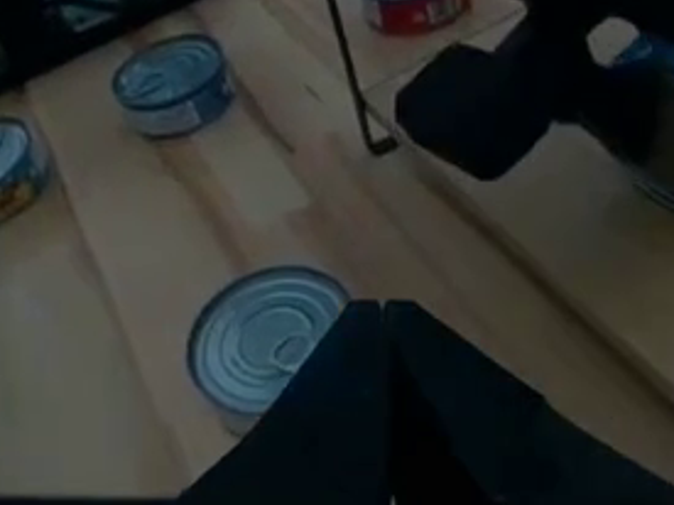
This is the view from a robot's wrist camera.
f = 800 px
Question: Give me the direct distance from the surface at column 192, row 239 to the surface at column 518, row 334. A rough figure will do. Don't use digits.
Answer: twenty-one centimetres

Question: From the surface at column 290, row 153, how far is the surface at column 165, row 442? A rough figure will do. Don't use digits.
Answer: twenty-one centimetres

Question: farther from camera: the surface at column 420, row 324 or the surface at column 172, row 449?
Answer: the surface at column 172, row 449

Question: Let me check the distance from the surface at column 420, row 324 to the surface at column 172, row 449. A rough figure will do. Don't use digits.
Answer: thirty-two centimetres

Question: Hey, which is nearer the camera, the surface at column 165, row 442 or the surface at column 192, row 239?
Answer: the surface at column 165, row 442

